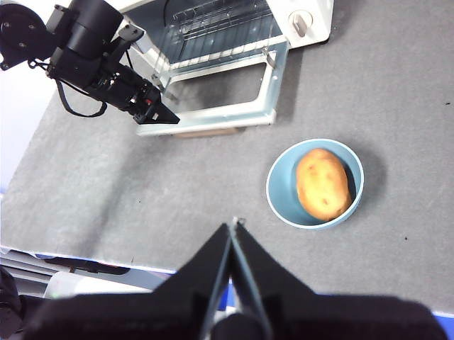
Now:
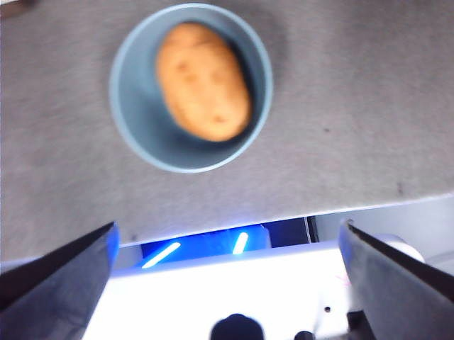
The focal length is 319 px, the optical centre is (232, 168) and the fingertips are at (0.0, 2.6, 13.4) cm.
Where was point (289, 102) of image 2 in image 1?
[380, 212]
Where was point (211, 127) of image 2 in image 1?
[318, 204]
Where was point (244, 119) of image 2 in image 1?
[341, 207]
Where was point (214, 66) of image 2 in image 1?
[330, 170]
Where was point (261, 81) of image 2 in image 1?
[358, 188]
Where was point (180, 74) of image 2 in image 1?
[309, 170]
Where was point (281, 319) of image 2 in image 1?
out of view
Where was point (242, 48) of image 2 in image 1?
[352, 170]
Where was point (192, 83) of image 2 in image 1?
[314, 176]
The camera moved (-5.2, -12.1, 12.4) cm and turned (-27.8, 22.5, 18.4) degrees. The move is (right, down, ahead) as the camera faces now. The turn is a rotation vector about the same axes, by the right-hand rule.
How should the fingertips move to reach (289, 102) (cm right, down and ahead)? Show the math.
In image 1: (380, 212)
Lens distortion: small
Without the rotation = (380, 212) rotated by (27.8, -22.5, -18.4) degrees = (232, 27)
Disparity in y = 27 - 102 = -75 px
Pixels from centre = 27 - 168 = -141 px
Depth = (focal length * move down - pixels from centre * move ahead) / disparity = (319 * (-12.1) - (-141) * 12.4) / (-75) = (-3859.9 - (-1748.4)) / (-75) = -2111.5 / (-75) = 28.2 cm
Right of the camera = (x - centre x) * depth / focal length = (289 - 232) * 28.2 / 319 = 5.0 cm
Down from the camera = (y - centre y) * depth / focal length = (102 - 168) * 28.2 / 319 = -5.8 cm
From the fingertips = (right, down, depth) - fingertips = (5.0, -5.8, 28.2) - (0.0, 2.6, 13.4) = (5.0, -8.4, 14.8) cm
If I closed now, would that point be between the fingertips? no
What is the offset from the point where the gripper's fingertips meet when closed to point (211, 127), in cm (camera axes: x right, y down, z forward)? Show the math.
In image 1: (318, 204)
Lens distortion: small
Without the rotation = (318, 204) rotated by (27.8, -22.5, -18.4) degrees = (173, 35)
Disparity in y = 35 - 127 = -92 px
Pixels from centre = 35 - 168 = -133 px
Depth = (focal length * move down - pixels from centre * move ahead) / disparity = (319 * (-12.1) - (-133) * 12.4) / (-92) = (-3859.9 - (-1649.2)) / (-92) = -2210.7 / (-92) = 24.0 cm
Right of the camera = (x - centre x) * depth / focal length = (211 - 232) * 24.0 / 319 = -1.6 cm
Down from the camera = (y - centre y) * depth / focal length = (127 - 168) * 24.0 / 319 = -3.1 cm
From the fingertips = (right, down, depth) - fingertips = (-1.6, -3.1, 24.0) - (0.0, 2.6, 13.4) = (-1.6, -5.7, 10.6) cm
If I closed now, would that point be between the fingertips? no
